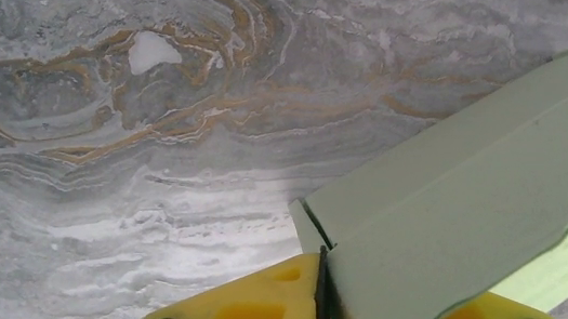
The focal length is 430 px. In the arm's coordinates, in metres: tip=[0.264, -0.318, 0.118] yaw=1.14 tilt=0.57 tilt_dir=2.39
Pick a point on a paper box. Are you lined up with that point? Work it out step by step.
Paper box: at (499, 183)
Going straight down, the gripper lands at: (347, 278)
Error right in the image ≈ 0.031 m
Error up in the image ≈ 0.021 m
Image right, in the arm's axes = (cos(yaw), sin(yaw)) = (cos(1.14), sin(1.14)) = (0.418, 0.909)
Image up, in the arm's axes = (-sin(yaw), cos(yaw)) = (-0.909, 0.418)
Move = error right × image right + error up × image up = 0.031 × (0.418, 0.909) + 0.021 × (-0.909, 0.418) = (-0.006, 0.037) m
Target = tip + move = (0.264, -0.318) + (-0.006, 0.037) = (0.258, -0.281) m
Distance to move = √((-0.006)² + 0.037²) = 0.037 m
Lined up (within 0.02 m)? 0.037 ≥ 0.02, so no
